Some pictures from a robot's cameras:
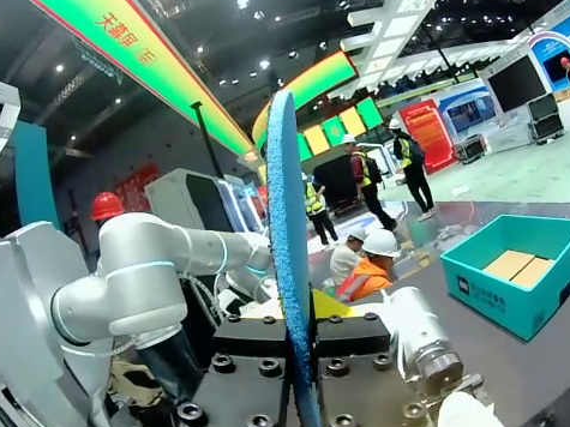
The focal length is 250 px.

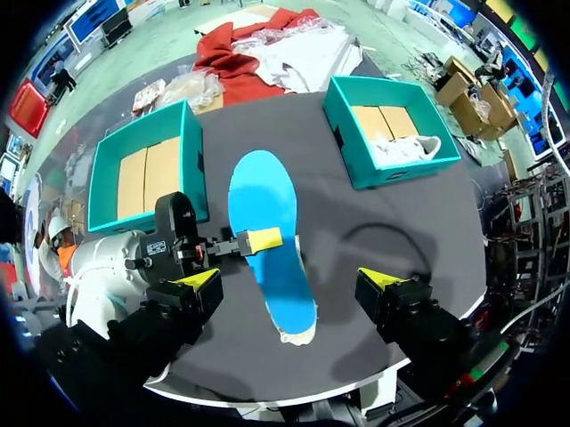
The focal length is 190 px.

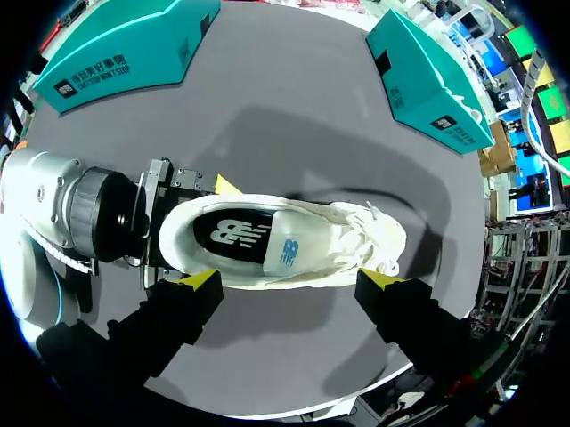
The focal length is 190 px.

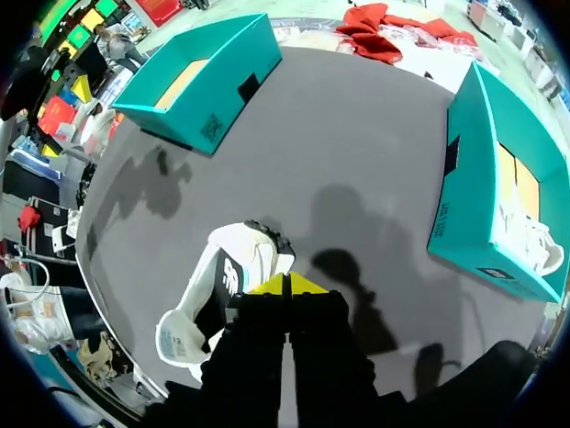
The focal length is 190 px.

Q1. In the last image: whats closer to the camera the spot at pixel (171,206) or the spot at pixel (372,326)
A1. The spot at pixel (372,326)

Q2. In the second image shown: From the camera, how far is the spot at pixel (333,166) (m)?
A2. 0.51 m

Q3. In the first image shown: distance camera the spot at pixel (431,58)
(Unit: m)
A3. 6.82 m

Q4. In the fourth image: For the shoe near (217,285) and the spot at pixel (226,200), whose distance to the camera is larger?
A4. The spot at pixel (226,200)

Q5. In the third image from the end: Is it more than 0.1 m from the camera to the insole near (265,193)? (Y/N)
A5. Y

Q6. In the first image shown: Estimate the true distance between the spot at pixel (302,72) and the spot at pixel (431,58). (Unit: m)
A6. 4.87 m

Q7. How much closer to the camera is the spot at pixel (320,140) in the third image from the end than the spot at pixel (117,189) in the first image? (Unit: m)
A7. 6.38 m

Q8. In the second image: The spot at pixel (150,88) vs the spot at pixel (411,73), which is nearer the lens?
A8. The spot at pixel (150,88)

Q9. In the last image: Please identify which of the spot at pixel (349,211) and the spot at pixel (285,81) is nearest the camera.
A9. The spot at pixel (349,211)

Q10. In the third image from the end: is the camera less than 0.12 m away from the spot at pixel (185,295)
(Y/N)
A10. Y

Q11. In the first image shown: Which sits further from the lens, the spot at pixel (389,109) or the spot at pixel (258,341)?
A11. The spot at pixel (389,109)

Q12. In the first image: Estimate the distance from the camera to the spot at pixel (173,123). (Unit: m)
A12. 7.45 m

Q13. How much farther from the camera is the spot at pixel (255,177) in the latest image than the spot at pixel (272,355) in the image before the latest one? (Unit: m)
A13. 0.09 m

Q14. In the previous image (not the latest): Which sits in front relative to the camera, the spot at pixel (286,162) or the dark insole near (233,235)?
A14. The dark insole near (233,235)

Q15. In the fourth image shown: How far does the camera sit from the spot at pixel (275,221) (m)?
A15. 0.29 m

